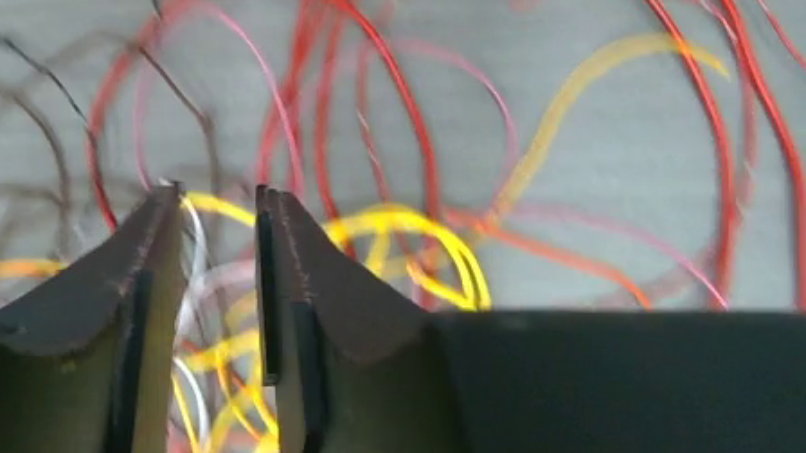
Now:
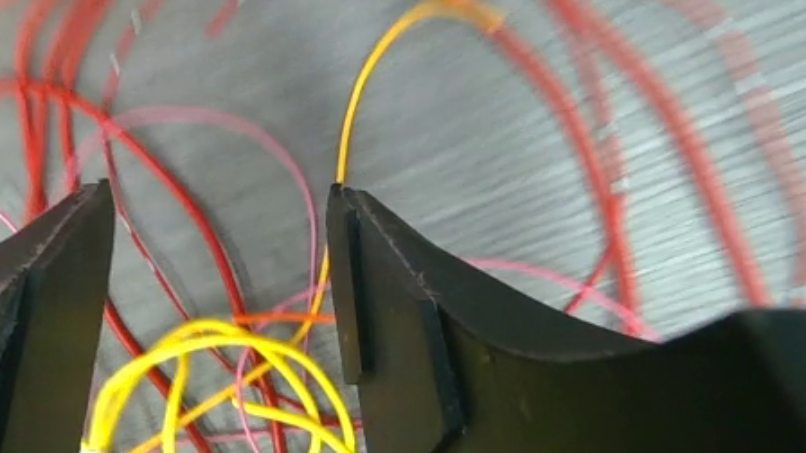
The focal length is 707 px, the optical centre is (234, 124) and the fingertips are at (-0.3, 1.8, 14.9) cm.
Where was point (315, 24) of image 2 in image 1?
[565, 23]
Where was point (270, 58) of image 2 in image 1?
[519, 36]
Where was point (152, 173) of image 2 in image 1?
[396, 91]
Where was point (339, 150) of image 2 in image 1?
[544, 120]
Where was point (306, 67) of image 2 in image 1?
[544, 52]
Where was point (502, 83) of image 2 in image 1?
[686, 112]
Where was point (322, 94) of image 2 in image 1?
[547, 76]
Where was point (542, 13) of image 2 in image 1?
[735, 72]
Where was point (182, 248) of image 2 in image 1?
[399, 151]
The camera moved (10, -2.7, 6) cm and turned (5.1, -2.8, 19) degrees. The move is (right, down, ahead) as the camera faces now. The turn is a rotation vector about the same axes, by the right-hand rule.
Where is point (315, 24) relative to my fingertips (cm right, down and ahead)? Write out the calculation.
Same point in image 1: (565, 23)
Lens distortion: small
Without the rotation = (565, 23) rotated by (-5.1, 2.8, -19) degrees = (560, -24)
Disparity in x = 560 − 315 = 245 px
Pixels from centre = 560 − 234 = 326 px
Depth = (focal length × move right − pixels from centre × move ahead) ÷ disparity = (707 × 10 − 326 × 6) ÷ 245 = (7070 − 1956) ÷ 245 = 5114 ÷ 245 = 20.9 cm
Right of the camera = (x − centre x) × depth ÷ focal length = (315 − 234) × 20.9 ÷ 707 = 2.4 cm
Down from the camera = (y − centre y) × depth ÷ focal length = (24 − 124) × 20.9 ÷ 707 = -3.0 cm
Offset = (right, down, depth) − fingertips = (2.4, -3.0, 20.9) − (-0.3, 1.8, 14.9) = (2.7, -4.8, 6.0) cm
Between the fingers? no
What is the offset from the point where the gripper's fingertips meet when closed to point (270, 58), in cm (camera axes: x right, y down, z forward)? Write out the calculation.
Same point in image 1: (519, 36)
Lens distortion: small
Without the rotation = (519, 36) rotated by (-5.1, 2.8, -19) degrees = (521, 3)
Disparity in x = 521 − 270 = 251 px
Pixels from centre = 521 − 234 = 287 px
Depth = (focal length × move right − pixels from centre × move ahead) ÷ disparity = (707 × 10 − 287 × 6) ÷ 251 = (7070 − 1722) ÷ 251 = 5348 ÷ 251 = 21.3 cm
Right of the camera = (x − centre x) × depth ÷ focal length = (270 − 234) × 21.3 ÷ 707 = 1.1 cm
Down from the camera = (y − centre y) × depth ÷ focal length = (58 − 124) × 21.3 ÷ 707 = -2.0 cm
Offset = (right, down, depth) − fingertips = (1.1, -2.0, 21.3) − (-0.3, 1.8, 14.9) = (1.4, -3.8, 6.4) cm
Between the fingers? no
